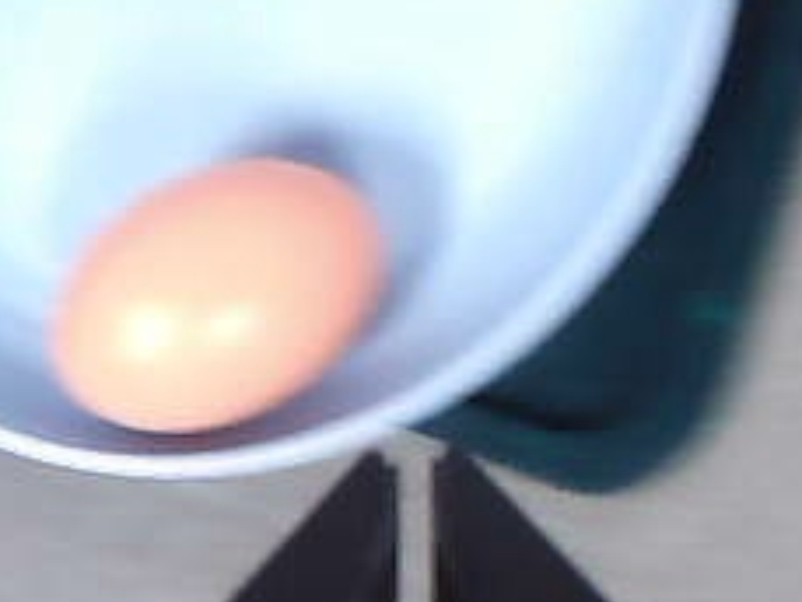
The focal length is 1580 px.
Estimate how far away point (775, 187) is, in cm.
28.5
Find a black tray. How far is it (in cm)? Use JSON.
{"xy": [607, 400], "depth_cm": 28.8}
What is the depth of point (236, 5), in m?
0.31
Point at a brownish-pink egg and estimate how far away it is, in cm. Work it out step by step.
Pixel: (225, 288)
Edge pixels: (56, 368), (376, 226)
Apparent size = sqrt((376 - 56)^2 + (368 - 226)^2) = 350 px
Actual size: about 6.0 cm
Distance = focal length * actual size / apparent size = 1580 * 6.0 / 350 = 27.1 cm
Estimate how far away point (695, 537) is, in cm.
28.5
